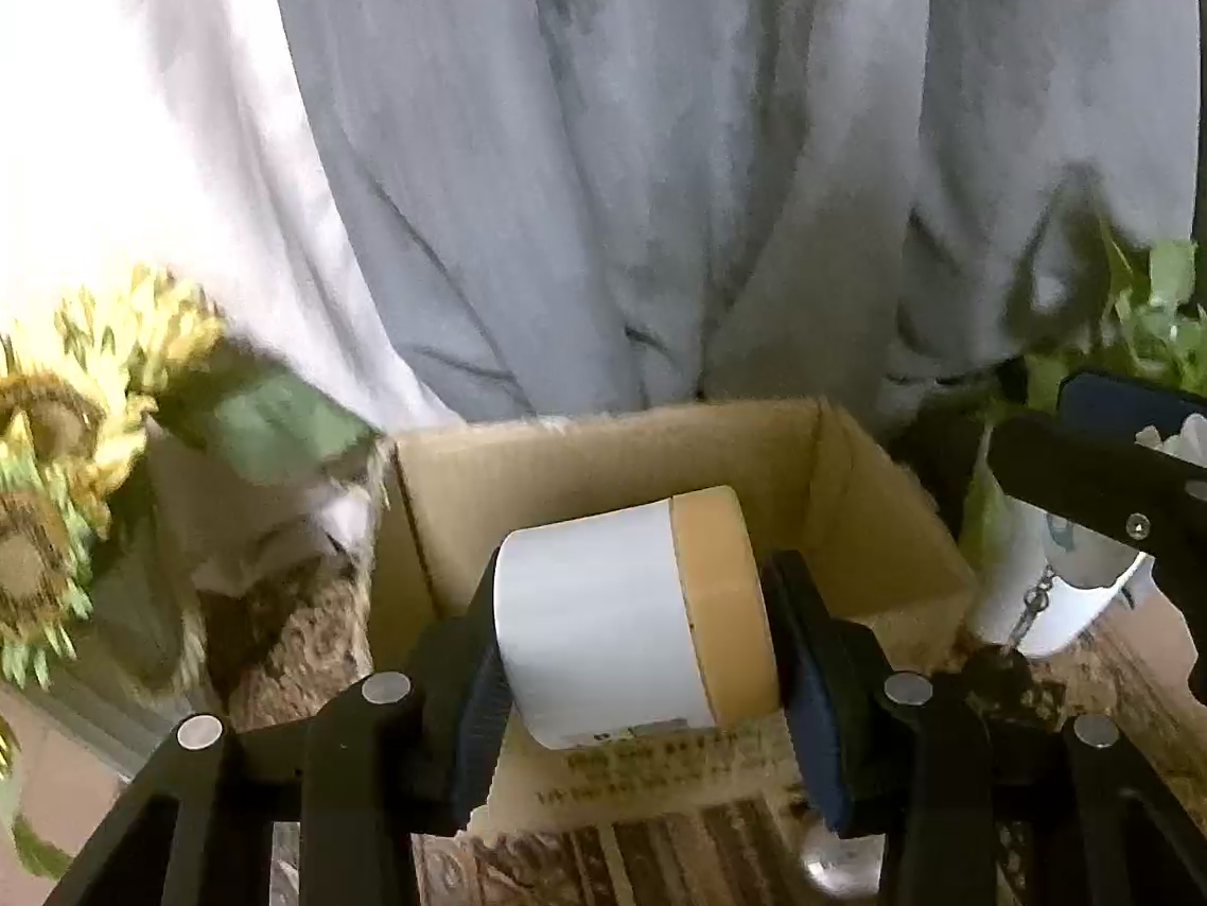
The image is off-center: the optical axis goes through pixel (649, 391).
[request] Tell me the x, y and z of the tan lid as seen from the camera, in inches, with x right, y down, z forward.
[reply] (0.4, 1.1, 3.3)
